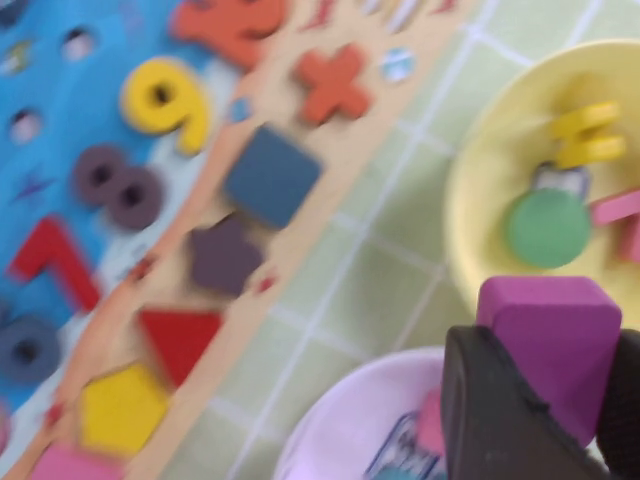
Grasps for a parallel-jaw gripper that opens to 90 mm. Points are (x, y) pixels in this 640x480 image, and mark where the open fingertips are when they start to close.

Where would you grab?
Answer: [[193, 335], [249, 177]]

